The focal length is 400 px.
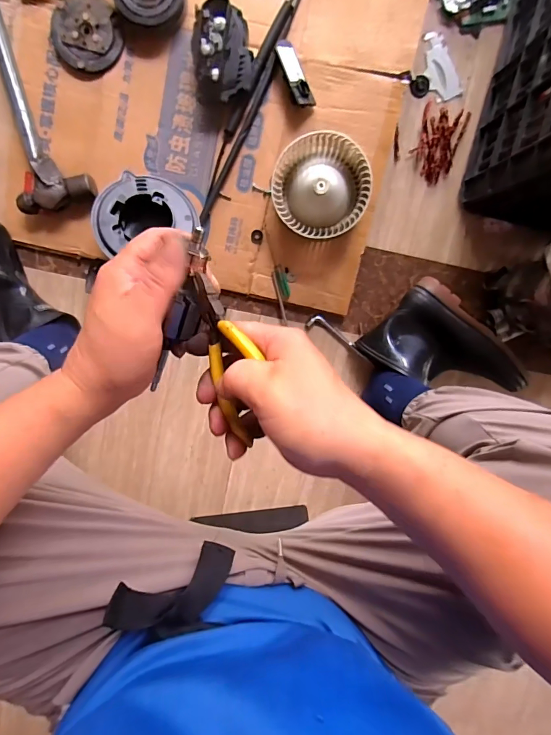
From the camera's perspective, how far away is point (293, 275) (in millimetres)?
688

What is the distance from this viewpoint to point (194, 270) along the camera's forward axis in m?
0.274

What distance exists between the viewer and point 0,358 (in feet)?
1.525

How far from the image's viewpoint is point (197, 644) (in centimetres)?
30.3

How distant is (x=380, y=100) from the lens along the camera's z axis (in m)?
0.604

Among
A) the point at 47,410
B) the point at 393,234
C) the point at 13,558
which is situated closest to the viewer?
the point at 47,410

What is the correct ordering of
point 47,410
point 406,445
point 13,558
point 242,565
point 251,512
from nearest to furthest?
point 406,445 < point 47,410 < point 13,558 < point 242,565 < point 251,512

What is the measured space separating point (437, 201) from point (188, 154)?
422 millimetres

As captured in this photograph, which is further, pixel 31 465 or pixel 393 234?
pixel 393 234

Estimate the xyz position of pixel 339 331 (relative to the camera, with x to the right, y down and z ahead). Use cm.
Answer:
(11.6, -6.5, 72.4)

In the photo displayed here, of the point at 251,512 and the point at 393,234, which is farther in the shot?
the point at 251,512

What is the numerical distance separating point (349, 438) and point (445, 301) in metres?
0.507

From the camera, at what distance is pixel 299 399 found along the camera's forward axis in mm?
219

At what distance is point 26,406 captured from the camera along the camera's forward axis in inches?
9.80

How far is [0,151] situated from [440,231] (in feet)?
2.458

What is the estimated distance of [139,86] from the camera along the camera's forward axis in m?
0.634

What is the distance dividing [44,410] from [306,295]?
0.509m

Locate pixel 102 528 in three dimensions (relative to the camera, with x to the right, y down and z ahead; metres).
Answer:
(-0.158, 0.147, 0.366)

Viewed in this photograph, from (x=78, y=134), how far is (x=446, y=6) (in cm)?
60.4

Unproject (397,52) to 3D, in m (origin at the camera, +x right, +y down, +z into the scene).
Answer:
(0.178, -0.460, 0.586)

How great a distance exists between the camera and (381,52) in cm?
59.4

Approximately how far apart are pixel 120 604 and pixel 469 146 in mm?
783
